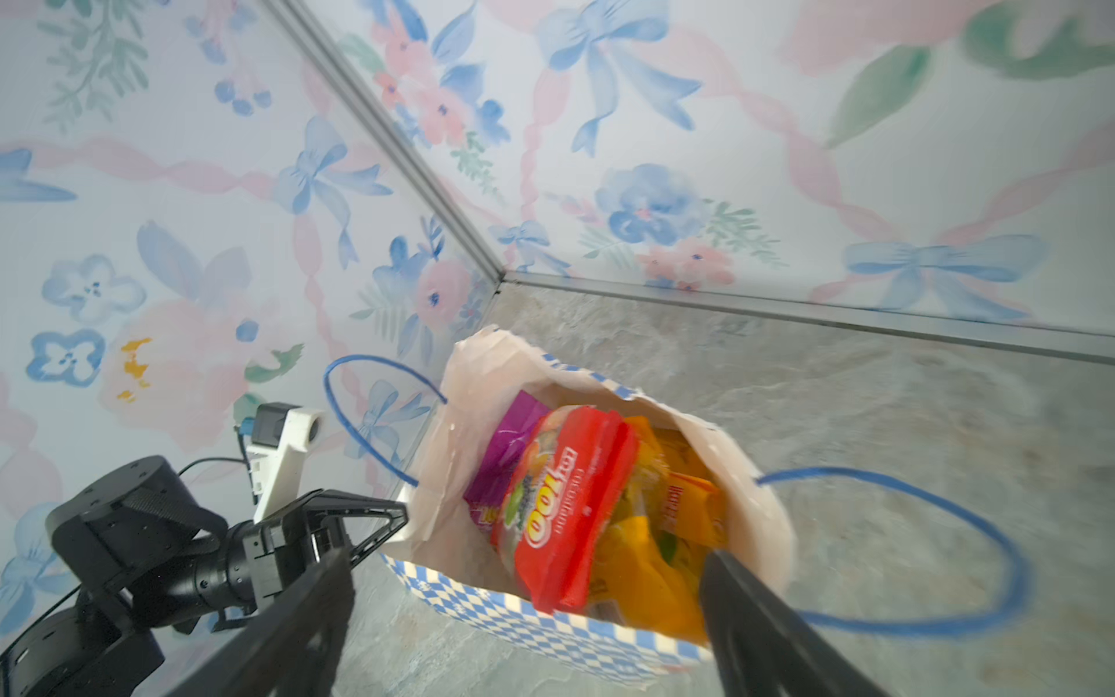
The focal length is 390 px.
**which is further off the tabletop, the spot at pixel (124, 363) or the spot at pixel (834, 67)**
The spot at pixel (124, 363) is higher.

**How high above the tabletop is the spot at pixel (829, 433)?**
It's 0.0 cm up.

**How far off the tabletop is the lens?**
It's 52.5 cm up.

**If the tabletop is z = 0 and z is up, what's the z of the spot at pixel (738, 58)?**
It's 30.8 cm up.

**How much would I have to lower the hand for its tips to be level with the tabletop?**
I'd estimate 43.0 cm.

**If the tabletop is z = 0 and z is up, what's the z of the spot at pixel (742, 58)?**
Its height is 30.7 cm.

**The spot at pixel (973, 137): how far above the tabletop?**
Its height is 20.8 cm.

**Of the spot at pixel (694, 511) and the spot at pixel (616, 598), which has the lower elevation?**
It's the spot at pixel (694, 511).

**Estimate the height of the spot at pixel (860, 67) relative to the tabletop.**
Its height is 28.0 cm.

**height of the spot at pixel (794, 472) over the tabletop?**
It's 0.0 cm up.

